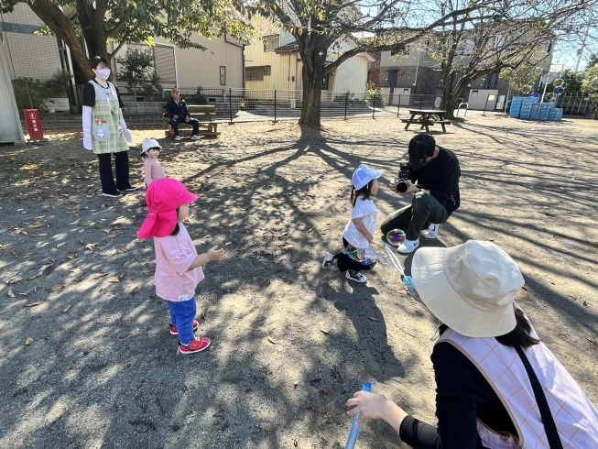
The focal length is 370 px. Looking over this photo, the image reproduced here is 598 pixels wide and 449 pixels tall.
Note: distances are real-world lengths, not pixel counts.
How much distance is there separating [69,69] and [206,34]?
26.0ft

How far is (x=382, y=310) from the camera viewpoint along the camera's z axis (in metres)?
3.31

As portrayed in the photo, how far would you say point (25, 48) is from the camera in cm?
1655

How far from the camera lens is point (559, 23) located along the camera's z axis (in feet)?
36.7

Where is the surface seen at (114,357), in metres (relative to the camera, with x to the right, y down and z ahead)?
(-1.32, 0.96, 2.65)

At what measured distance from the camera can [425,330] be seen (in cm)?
307

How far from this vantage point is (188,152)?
9961 mm

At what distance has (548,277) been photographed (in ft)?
12.9

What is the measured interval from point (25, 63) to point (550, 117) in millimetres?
31236

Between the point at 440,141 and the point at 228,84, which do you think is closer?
the point at 440,141

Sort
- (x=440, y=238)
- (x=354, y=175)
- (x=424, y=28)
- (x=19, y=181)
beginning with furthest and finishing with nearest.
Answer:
(x=424, y=28) → (x=19, y=181) → (x=440, y=238) → (x=354, y=175)

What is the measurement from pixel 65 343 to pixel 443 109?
23.3 metres

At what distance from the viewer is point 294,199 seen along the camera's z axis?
6.23 meters

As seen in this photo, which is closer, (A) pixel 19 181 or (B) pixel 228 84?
(A) pixel 19 181

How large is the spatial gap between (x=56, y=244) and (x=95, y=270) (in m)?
1.00

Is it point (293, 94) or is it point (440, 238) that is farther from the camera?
point (293, 94)

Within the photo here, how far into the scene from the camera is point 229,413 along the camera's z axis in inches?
87.2

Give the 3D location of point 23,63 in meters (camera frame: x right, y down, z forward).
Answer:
(-12.47, -7.27, 16.66)

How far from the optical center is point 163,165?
8.36m

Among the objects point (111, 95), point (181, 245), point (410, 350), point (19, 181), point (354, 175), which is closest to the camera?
point (181, 245)

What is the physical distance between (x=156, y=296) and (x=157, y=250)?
3.75 ft

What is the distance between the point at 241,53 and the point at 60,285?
2600cm

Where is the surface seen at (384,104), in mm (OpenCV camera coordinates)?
(8152, -11526, 35250)
